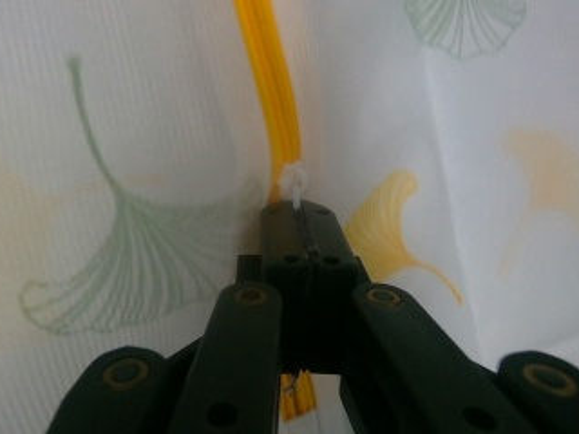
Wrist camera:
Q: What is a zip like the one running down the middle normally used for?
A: Opening and closing fabric items
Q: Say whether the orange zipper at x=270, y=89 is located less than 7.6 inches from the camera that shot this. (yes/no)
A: Yes
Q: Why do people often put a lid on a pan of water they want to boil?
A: A lid keeps heat in, so the water boils sooner.
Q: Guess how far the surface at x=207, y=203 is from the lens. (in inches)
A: ~4.5 inches
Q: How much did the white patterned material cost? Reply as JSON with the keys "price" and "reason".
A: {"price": null, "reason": "The photo can't show what the material cost."}
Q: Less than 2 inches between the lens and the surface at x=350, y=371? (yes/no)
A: No
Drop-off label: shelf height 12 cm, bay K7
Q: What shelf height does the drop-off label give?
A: 12 cm
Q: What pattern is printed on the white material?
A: It has fan-shaped leaves with stems, printed in green and yellow.
